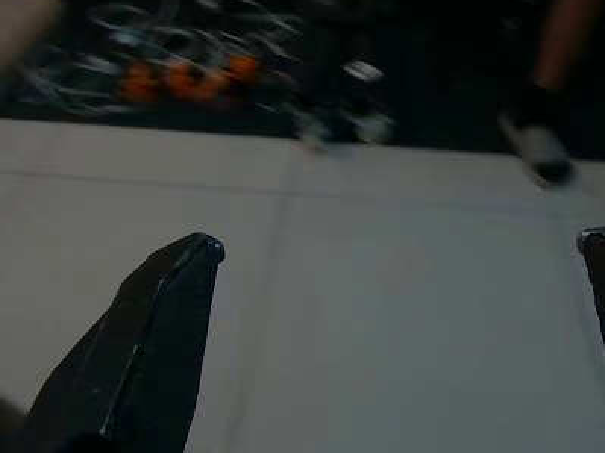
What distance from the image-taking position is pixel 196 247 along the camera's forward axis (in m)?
0.105

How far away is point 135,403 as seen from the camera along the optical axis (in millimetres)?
75

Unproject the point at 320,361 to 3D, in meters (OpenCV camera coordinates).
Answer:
(0.031, 0.209, 0.995)

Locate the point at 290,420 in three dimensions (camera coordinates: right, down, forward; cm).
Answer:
(-1.5, 27.8, 92.8)

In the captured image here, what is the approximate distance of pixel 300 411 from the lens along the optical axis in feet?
3.074

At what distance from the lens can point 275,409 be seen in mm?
940

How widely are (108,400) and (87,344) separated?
1.2cm

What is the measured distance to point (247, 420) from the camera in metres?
0.930

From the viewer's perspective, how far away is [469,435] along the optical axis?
90.6 centimetres

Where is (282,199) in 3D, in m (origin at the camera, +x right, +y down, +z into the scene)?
(-0.037, -0.056, 1.258)

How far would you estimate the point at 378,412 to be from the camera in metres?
0.932

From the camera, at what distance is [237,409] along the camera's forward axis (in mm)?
941

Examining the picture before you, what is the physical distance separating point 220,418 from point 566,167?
2.821 ft

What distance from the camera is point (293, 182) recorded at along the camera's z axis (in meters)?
1.296
